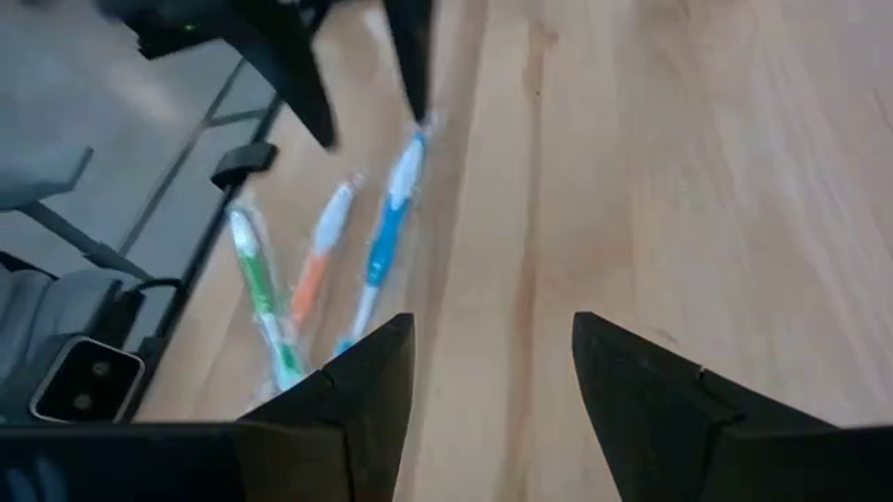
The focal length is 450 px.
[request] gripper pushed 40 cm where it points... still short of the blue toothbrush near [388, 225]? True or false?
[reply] False
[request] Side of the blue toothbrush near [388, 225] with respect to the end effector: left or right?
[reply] Easy: left.
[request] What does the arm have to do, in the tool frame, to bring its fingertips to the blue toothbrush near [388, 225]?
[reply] Move the gripper 4.7 cm left, 2.4 cm down and 16.4 cm forward.
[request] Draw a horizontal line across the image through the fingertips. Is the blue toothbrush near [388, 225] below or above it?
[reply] The blue toothbrush near [388, 225] appears above the fingertips in the image.
